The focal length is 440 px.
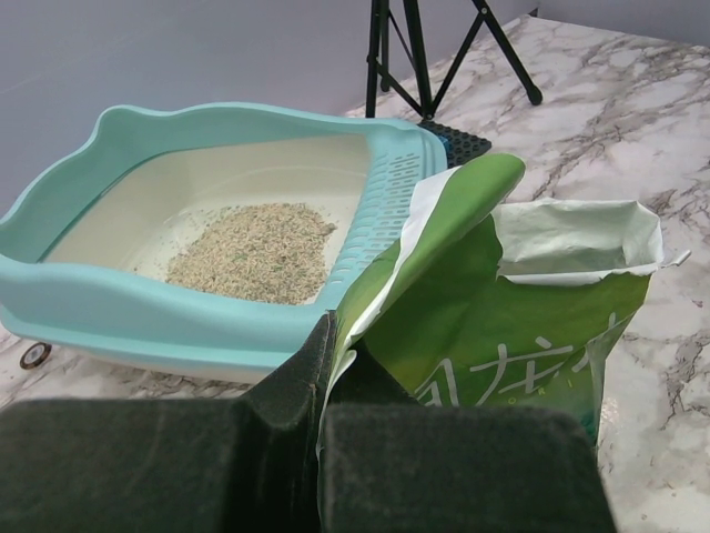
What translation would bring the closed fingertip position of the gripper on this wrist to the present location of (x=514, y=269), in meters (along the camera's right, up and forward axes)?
(0.073, 0.020, 0.036)

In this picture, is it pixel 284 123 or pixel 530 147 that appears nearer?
pixel 284 123

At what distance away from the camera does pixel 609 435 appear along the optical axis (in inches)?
12.75

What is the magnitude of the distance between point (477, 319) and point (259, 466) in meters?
0.136

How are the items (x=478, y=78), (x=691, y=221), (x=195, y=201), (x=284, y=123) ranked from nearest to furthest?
(x=691, y=221)
(x=284, y=123)
(x=195, y=201)
(x=478, y=78)

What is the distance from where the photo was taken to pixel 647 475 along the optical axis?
302mm

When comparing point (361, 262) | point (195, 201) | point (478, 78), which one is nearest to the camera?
point (361, 262)

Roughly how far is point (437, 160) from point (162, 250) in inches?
16.30

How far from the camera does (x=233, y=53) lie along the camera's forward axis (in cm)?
63.5

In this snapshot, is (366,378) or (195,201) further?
(195,201)

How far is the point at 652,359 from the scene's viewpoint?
1.158 feet

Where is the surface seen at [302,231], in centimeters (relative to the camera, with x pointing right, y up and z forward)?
(-7.2, 5.2, 56.1)

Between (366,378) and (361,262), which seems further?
(361,262)

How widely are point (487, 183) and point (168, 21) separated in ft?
2.039

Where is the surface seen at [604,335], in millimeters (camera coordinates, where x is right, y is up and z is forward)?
(104, -27, 182)

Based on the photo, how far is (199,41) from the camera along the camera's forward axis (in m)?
0.604

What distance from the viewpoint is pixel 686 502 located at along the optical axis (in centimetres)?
28.6

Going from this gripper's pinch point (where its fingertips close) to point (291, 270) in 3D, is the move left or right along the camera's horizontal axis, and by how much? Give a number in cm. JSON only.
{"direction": "left", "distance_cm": 7.3}

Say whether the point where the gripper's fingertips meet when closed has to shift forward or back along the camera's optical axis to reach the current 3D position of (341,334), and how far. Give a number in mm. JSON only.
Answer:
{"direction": "back", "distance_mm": 34}

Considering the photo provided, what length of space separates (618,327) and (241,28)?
64.1 cm

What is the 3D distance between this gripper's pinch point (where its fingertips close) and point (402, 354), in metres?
0.026

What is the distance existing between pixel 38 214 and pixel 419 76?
519mm

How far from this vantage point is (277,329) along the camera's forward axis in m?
0.327

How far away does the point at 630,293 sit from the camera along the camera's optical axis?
0.173m

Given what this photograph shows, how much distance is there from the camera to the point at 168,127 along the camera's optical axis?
56.6 cm

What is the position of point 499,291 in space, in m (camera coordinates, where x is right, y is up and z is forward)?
(0.054, -0.008, 0.167)

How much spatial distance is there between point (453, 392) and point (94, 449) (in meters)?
0.163
